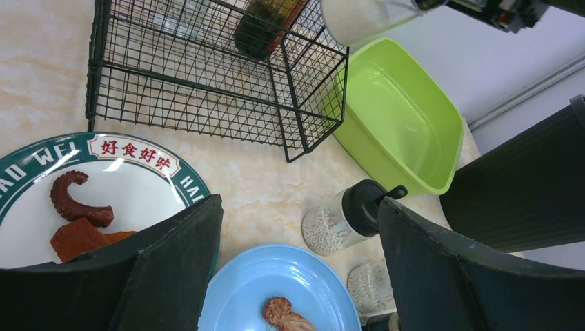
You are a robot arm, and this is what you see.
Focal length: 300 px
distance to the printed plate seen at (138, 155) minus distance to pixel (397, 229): 19 centimeters.
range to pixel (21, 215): 24 centimeters.
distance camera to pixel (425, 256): 9 centimeters.
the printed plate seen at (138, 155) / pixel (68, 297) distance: 29 centimeters.
